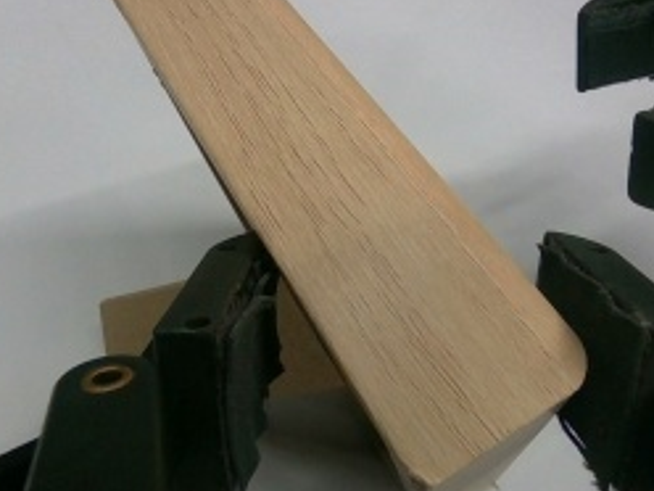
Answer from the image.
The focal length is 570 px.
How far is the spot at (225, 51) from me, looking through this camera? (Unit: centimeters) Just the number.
10.7
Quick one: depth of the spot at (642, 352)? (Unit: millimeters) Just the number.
66
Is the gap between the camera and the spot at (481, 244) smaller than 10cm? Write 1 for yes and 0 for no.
1
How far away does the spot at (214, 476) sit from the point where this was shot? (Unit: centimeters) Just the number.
7.4
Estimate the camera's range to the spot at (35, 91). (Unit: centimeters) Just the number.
25.9
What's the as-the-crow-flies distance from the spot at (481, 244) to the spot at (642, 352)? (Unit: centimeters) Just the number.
2.6
